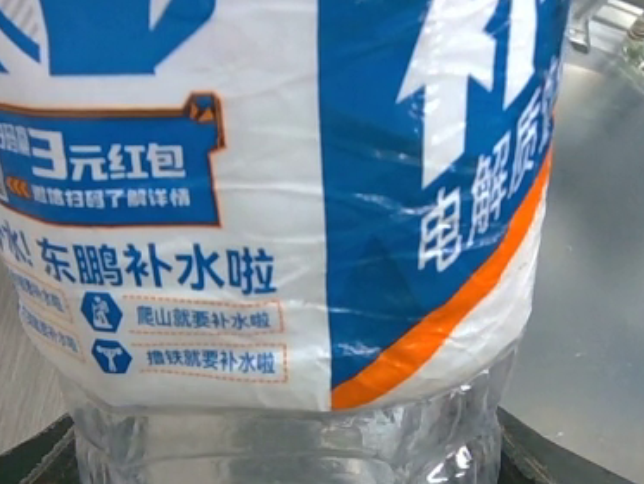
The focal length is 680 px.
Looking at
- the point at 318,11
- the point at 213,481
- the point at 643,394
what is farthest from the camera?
the point at 643,394

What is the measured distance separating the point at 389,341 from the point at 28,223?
3.8 centimetres

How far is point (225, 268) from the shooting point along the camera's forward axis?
0.212ft

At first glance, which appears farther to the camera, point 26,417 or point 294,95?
point 26,417

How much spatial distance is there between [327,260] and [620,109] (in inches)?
28.59

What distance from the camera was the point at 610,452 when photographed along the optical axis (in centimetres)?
51.5

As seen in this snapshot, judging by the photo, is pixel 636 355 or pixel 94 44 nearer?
pixel 94 44

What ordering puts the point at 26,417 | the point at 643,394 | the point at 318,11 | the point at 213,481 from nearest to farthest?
1. the point at 318,11
2. the point at 213,481
3. the point at 26,417
4. the point at 643,394

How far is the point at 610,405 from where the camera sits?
21.09 inches

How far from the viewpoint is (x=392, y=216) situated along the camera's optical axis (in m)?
0.063

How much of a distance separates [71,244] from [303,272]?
0.075 feet

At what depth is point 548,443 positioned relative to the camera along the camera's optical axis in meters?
0.104

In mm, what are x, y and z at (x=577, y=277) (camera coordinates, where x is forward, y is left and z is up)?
(586, -220, -31)

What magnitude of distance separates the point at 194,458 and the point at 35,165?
3.9 cm

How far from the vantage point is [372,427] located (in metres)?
0.078

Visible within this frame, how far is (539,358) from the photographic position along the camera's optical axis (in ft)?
1.751

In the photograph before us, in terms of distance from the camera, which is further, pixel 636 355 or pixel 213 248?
pixel 636 355

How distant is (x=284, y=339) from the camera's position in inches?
2.66

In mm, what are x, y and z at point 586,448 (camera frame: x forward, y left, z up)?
(509, -203, -158)

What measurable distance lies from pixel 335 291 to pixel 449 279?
1.1 centimetres

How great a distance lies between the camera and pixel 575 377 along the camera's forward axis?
0.536 metres

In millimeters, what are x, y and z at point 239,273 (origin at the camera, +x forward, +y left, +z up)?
(65, 8, -3)
